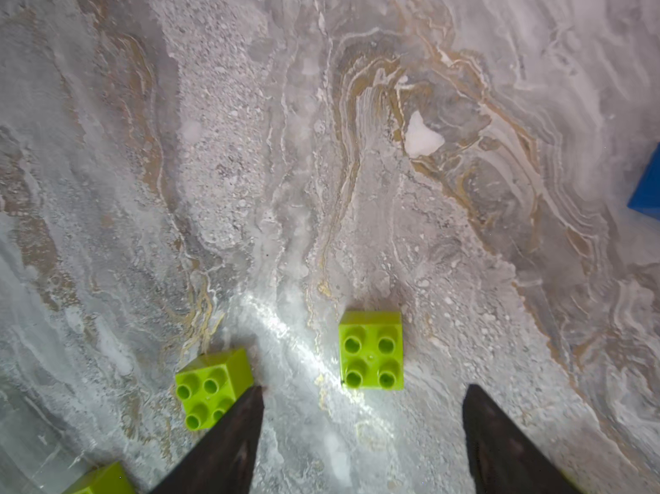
Going sideways from the left border of the picture to the long lime green brick @ (x=212, y=381), would the path cross the small green brick @ (x=105, y=484)'s horizontal position?
yes
To line up the gripper with the long lime green brick @ (x=212, y=381), which way, left or right, should the long lime green brick @ (x=212, y=381) be moved in the camera's view?
right
